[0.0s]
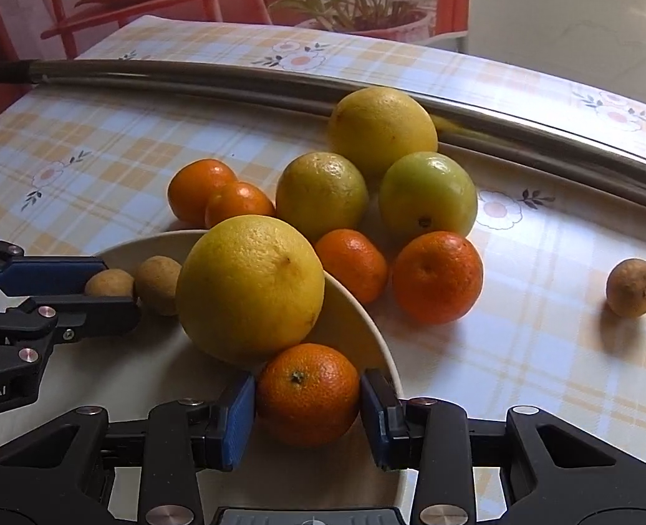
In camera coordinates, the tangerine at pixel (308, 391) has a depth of 5.2 inches.
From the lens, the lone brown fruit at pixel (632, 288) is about 6.9 inches away.
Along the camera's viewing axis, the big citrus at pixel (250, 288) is 6.1 inches out.
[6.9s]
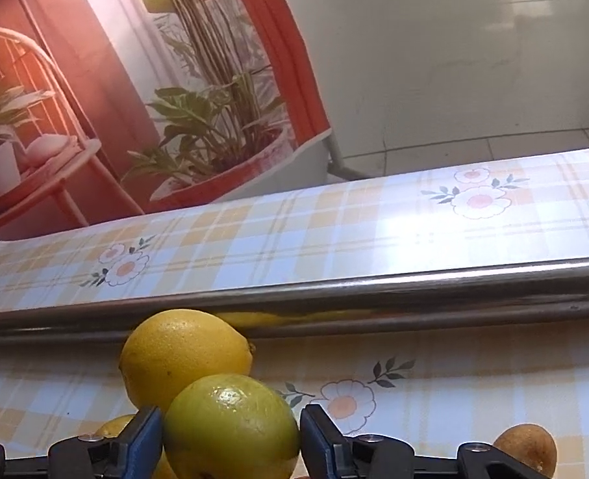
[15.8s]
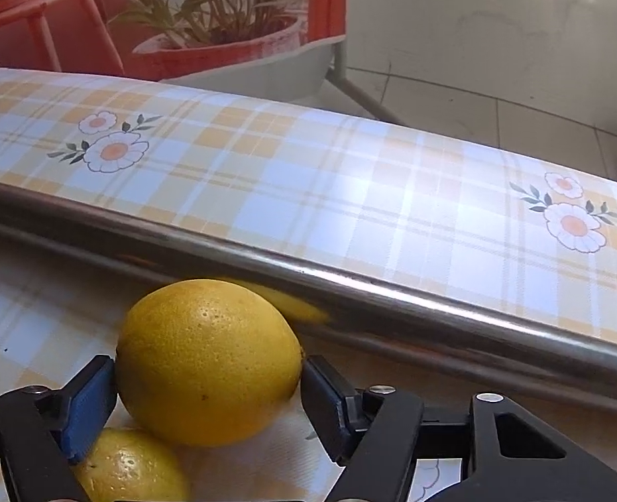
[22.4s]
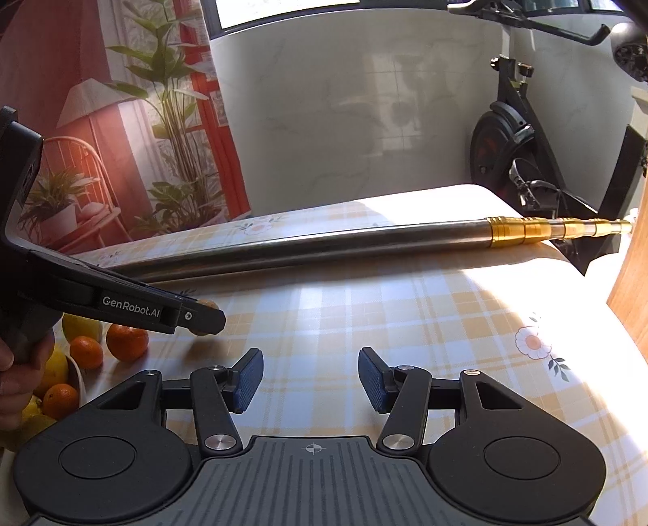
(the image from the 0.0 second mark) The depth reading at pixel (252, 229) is 6.4 inches.
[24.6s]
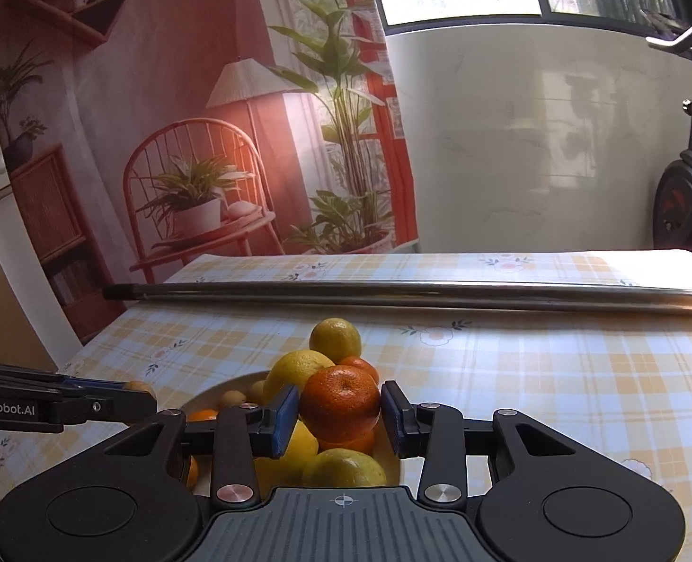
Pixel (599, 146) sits 40.5 inches from the camera.
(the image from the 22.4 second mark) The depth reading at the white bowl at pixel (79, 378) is 7.0 inches.
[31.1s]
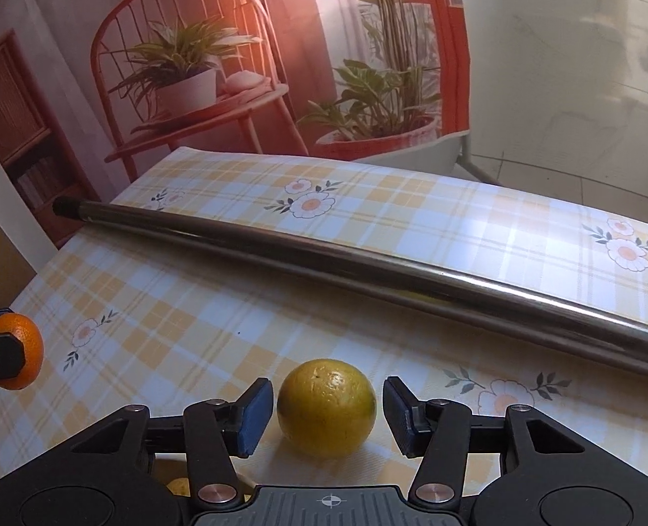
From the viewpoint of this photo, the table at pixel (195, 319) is 10.0 inches away.
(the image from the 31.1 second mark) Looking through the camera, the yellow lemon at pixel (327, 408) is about 5.5 inches away.
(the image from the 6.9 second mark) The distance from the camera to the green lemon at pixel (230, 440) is 4.8 inches.
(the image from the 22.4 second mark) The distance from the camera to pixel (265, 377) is 7.6 inches.
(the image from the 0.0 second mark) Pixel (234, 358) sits 6.5 inches from the camera.
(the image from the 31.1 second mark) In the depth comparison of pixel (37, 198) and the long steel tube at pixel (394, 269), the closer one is the long steel tube at pixel (394, 269).
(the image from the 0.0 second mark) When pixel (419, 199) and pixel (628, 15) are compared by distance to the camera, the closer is pixel (419, 199).
